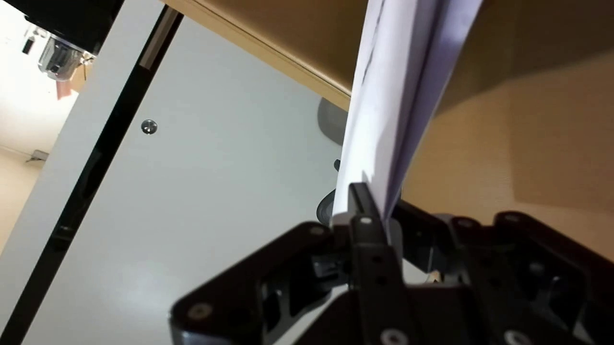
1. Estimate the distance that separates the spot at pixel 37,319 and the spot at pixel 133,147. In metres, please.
~0.852 metres
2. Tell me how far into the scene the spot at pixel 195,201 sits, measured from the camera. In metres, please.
1.659 metres or so.
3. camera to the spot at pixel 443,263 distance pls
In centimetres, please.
9.7 centimetres or so.
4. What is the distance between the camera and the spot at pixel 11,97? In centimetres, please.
The spot at pixel 11,97 sits about 406.9 centimetres away.
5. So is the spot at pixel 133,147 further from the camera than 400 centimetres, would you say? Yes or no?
No
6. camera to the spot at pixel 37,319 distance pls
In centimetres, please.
I'd estimate 152.5 centimetres.
